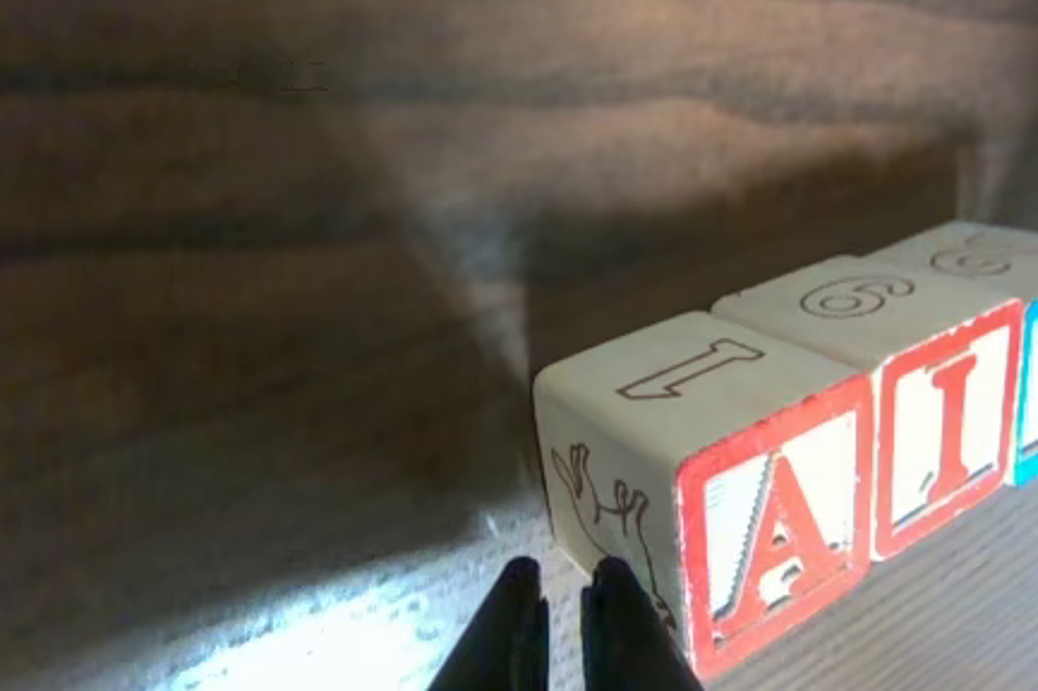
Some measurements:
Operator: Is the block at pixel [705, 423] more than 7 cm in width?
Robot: no
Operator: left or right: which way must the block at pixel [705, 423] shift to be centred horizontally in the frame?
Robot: left
